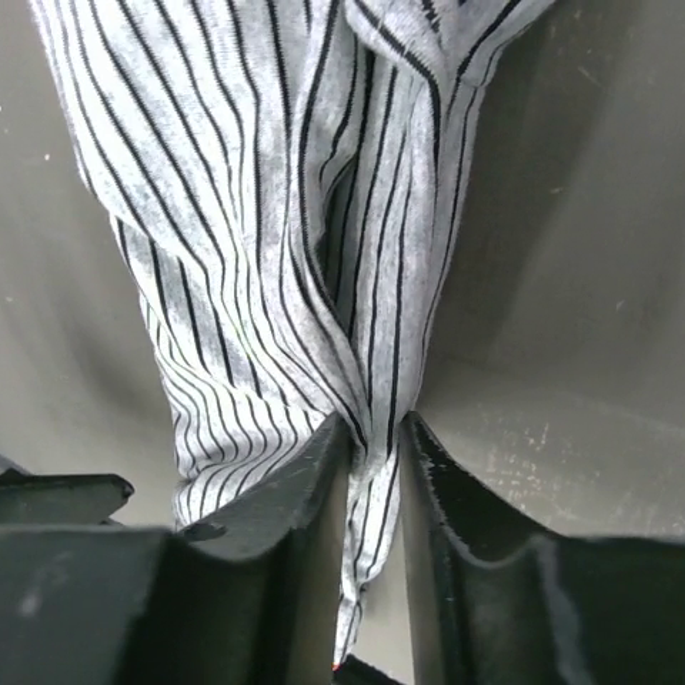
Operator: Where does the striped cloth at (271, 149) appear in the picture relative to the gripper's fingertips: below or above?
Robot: above
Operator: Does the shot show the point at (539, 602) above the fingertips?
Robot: no
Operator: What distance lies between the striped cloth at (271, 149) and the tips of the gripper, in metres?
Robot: 0.074 m
